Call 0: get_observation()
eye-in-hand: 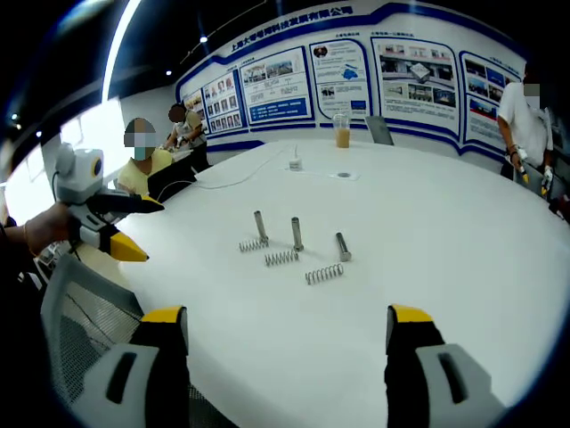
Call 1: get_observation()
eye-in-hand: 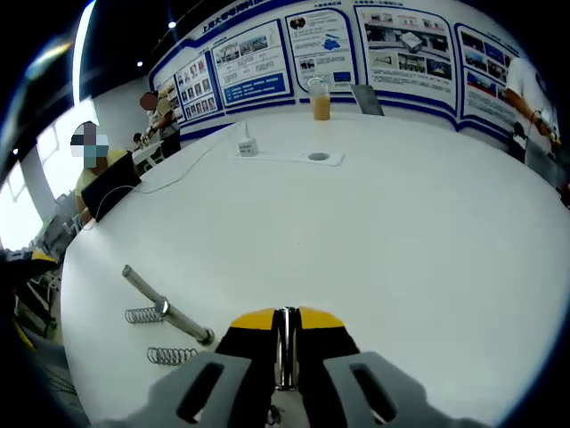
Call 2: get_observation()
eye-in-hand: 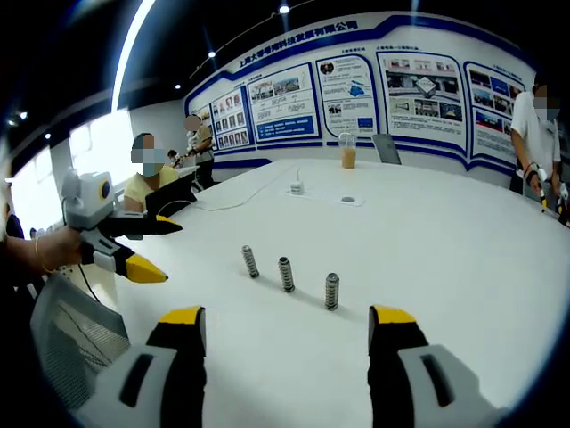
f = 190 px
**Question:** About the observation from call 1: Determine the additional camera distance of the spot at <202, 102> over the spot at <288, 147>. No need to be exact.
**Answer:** 2049 millimetres

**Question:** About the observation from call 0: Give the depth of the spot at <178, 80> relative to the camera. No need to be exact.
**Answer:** 2996 millimetres

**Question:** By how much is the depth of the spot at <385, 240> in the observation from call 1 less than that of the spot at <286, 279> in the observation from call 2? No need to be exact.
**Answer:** 78 millimetres

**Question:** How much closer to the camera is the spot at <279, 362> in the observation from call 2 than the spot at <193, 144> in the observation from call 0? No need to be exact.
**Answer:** 2001 millimetres

